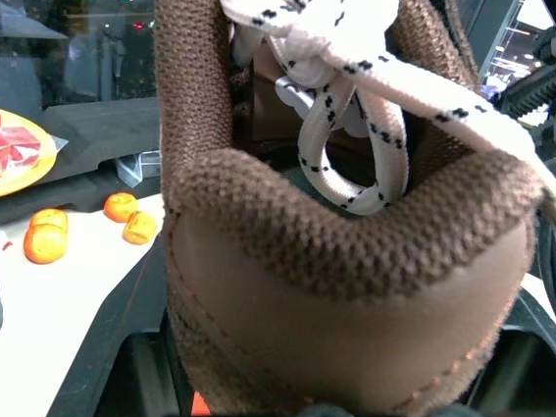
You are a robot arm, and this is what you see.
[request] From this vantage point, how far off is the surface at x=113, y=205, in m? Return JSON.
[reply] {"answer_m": 0.494}
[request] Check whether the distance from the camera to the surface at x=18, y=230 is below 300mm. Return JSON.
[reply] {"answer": false}
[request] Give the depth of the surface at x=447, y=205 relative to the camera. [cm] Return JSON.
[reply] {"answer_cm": 4.8}
